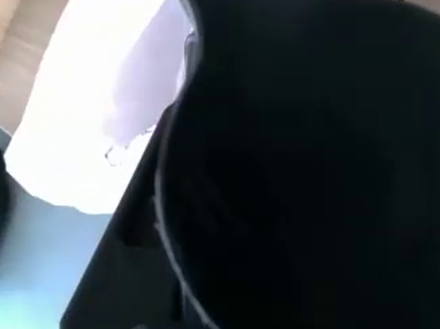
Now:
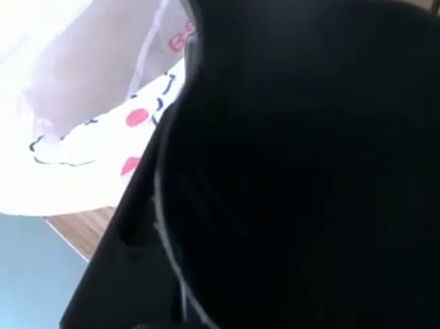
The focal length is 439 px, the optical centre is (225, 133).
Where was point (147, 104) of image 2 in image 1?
hidden
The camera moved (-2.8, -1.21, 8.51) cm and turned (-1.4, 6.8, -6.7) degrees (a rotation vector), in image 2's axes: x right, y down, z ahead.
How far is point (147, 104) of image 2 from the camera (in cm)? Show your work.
Same point in image 1: hidden, so can't triangulate
Estimated depth ≈ 26.6 cm
